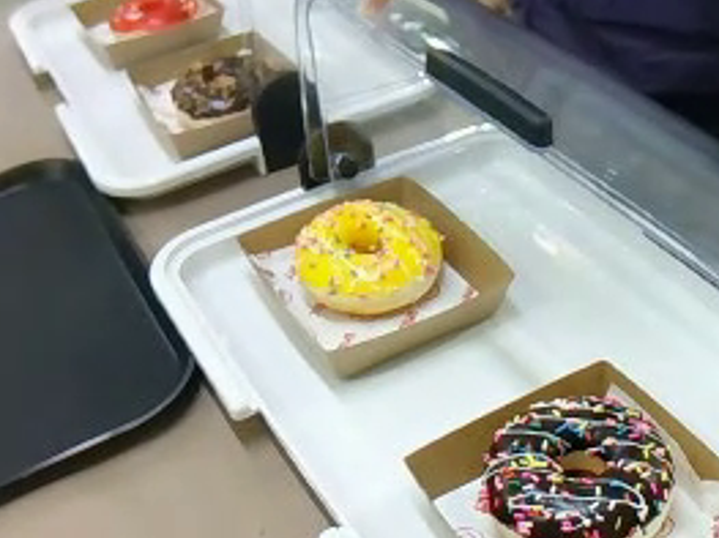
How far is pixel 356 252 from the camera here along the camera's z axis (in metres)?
0.63

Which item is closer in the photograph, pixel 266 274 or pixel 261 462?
pixel 261 462

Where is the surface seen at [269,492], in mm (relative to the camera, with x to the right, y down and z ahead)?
(-50, 119, 521)

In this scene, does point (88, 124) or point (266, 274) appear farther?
point (88, 124)

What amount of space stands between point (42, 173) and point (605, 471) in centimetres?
54.5

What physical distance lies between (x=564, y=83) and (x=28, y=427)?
0.37 metres

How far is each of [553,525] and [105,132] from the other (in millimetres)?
555

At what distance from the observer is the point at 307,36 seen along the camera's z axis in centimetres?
65.6

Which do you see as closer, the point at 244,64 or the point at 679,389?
the point at 679,389

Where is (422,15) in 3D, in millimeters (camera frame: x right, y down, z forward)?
(33, -143, 543)

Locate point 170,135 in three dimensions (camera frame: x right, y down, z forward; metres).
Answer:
(-0.154, -0.107, 0.785)

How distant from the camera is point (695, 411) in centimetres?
52.5

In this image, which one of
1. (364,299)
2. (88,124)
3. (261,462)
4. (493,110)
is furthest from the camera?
(88,124)

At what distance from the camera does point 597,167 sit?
39.5 cm

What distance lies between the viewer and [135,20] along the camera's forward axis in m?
0.95

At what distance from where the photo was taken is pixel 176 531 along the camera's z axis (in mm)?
506

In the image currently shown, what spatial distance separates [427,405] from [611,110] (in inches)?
8.19

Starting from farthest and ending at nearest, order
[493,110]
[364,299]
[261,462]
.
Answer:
1. [364,299]
2. [261,462]
3. [493,110]

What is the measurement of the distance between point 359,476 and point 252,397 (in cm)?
7.5

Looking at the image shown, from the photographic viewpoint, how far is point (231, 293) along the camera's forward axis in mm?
643

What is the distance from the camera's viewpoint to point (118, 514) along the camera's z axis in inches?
20.38

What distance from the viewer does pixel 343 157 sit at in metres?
0.68

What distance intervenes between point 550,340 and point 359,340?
11.5 centimetres
